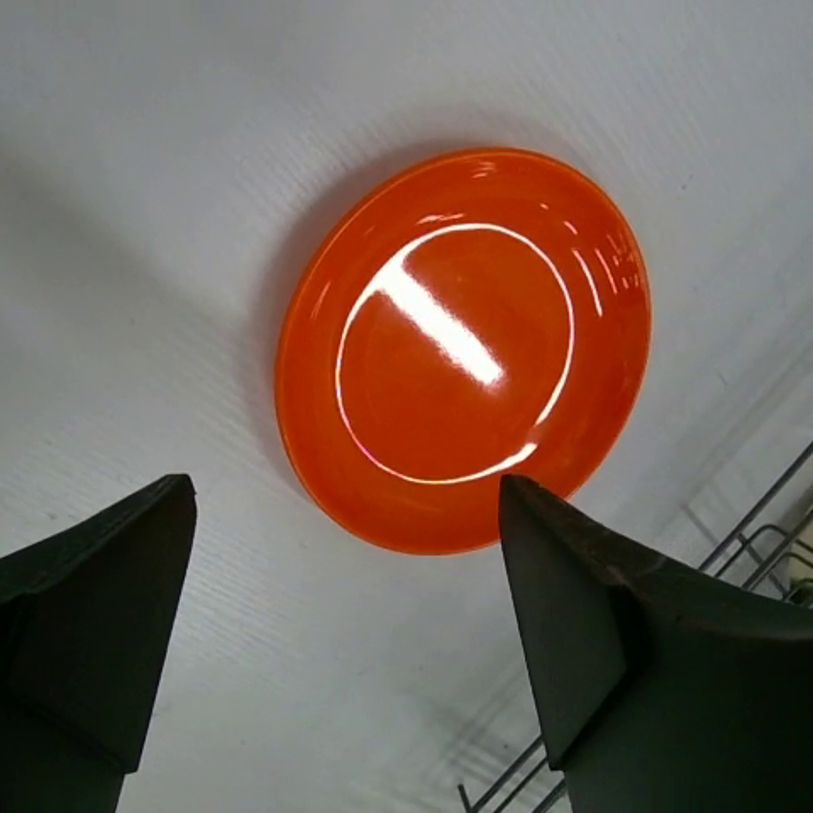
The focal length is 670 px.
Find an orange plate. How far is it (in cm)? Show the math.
Pixel: (466, 334)
Edge pixels: (289, 455), (635, 240)
Apparent span = sqrt((635 - 289)^2 + (455 - 240)^2) = 407 px
Actual span ≈ 14.9 cm
Depth = focal length * actual span / apparent span = 670 * 14.9 / 407 = 24.5 cm
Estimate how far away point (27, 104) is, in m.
0.179
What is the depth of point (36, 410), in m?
0.207
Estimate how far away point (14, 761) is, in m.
0.076
